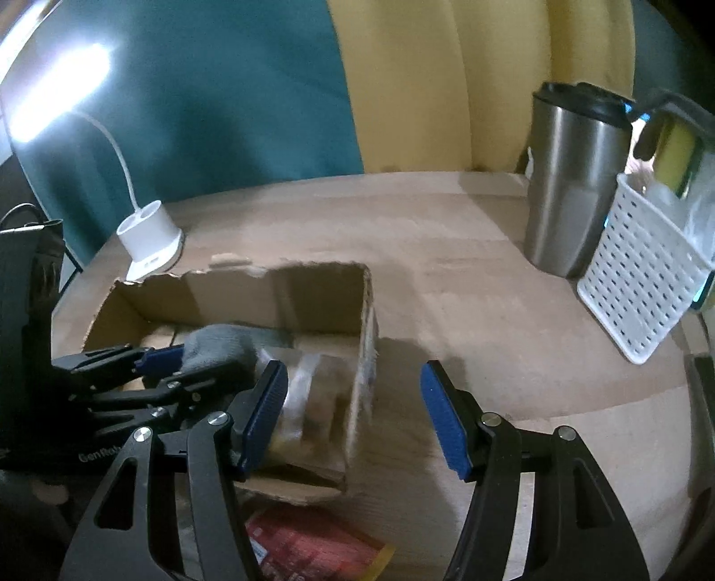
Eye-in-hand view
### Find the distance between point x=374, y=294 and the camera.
The camera is 23.4 cm from point x=374, y=294.

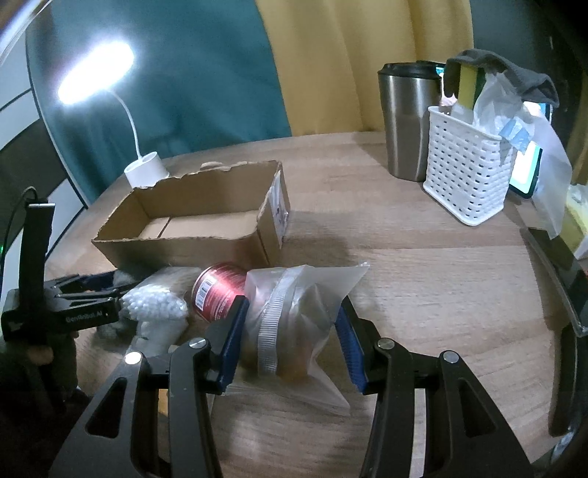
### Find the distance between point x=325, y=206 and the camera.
The camera is 28.3 cm from point x=325, y=206.

